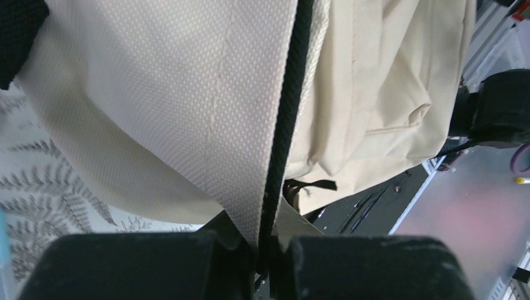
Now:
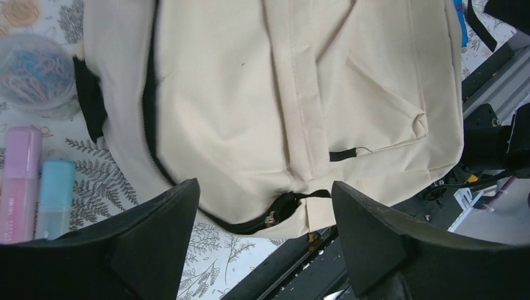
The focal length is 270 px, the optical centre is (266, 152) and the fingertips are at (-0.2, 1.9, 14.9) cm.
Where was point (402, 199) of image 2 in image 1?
[374, 184]
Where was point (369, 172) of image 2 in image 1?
[354, 155]
